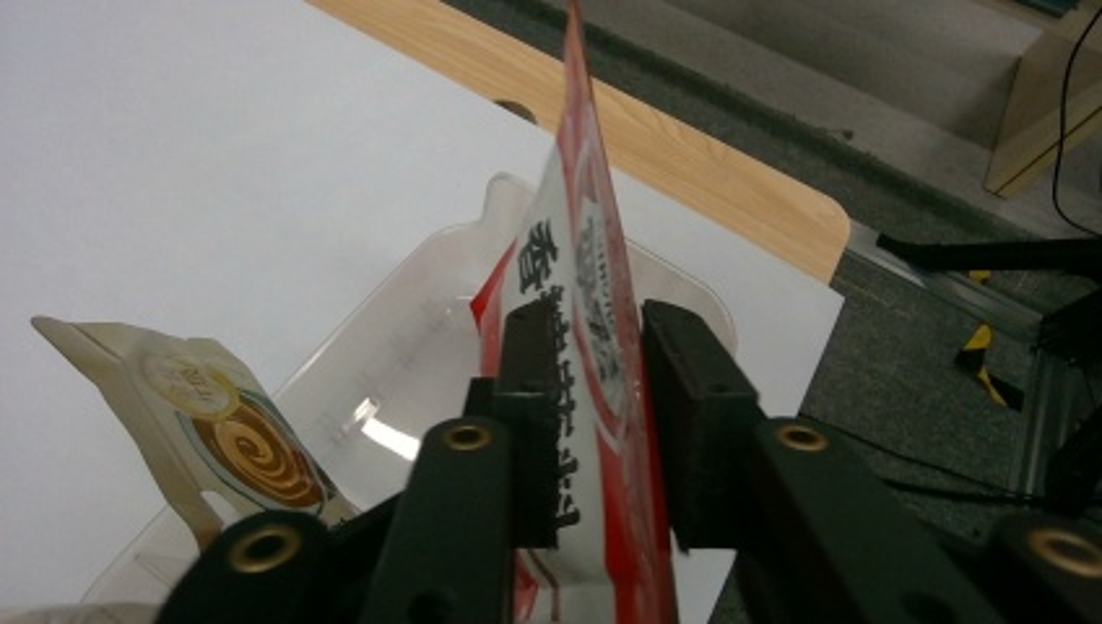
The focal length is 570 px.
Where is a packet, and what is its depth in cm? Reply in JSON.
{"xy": [219, 448], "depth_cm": 13.8}
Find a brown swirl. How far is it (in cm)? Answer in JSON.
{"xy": [261, 458], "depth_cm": 15.0}
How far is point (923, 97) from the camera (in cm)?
139.6
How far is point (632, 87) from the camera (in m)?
1.323
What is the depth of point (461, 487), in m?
0.061
